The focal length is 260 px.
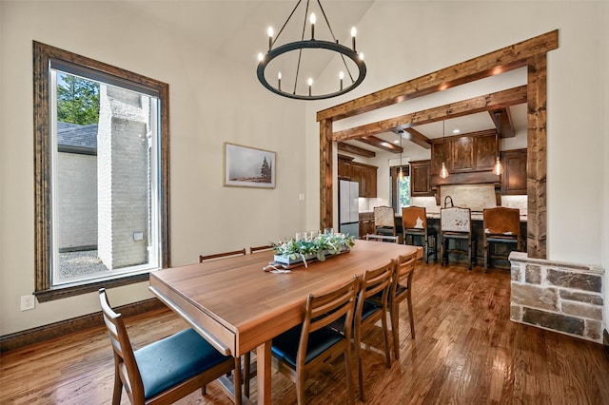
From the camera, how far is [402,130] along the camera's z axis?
4832mm

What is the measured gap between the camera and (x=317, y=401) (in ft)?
5.11

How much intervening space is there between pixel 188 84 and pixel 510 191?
21.8 feet

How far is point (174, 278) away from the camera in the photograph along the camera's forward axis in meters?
1.60

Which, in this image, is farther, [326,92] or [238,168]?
[326,92]

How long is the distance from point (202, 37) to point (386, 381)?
399 centimetres

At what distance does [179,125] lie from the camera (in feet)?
10.0

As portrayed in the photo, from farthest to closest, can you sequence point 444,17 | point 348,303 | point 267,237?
point 267,237 → point 444,17 → point 348,303

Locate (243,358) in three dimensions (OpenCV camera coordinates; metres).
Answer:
(-0.44, 1.11, 1.82)

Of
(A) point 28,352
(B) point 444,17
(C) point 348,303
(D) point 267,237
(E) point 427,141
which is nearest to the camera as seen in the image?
(C) point 348,303

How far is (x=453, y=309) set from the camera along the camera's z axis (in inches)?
111

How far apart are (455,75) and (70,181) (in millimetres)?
4184

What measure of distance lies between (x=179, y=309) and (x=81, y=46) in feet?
8.82

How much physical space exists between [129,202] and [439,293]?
3885 mm

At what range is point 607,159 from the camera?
2055mm

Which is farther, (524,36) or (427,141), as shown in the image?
(427,141)

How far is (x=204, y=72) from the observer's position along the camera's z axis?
3.27 m

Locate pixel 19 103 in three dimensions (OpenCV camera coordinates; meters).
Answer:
(-2.34, -0.82, 2.10)

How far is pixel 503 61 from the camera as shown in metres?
2.62

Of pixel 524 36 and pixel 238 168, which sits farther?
pixel 238 168

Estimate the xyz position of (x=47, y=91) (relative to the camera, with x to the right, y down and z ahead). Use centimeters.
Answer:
(-225, -97, 223)

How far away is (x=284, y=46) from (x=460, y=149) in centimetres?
572

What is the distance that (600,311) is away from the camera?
7.02ft
